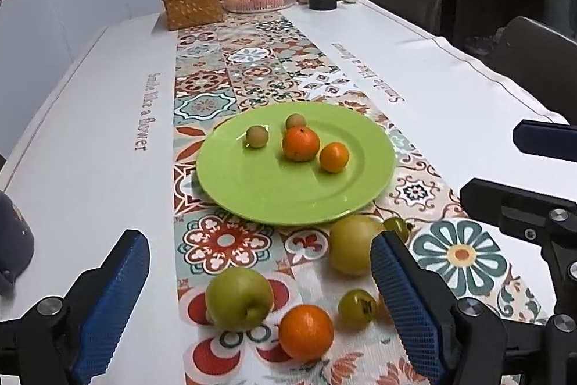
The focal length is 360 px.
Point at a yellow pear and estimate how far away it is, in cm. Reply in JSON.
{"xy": [355, 244], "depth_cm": 25.4}
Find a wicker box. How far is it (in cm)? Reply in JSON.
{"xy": [193, 11], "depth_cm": 92.3}
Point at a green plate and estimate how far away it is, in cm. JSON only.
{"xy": [264, 195], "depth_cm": 35.9}
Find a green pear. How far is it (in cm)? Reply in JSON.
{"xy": [238, 296], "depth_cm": 22.6}
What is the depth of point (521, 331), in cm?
6.2
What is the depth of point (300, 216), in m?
0.314
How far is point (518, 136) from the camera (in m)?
0.156
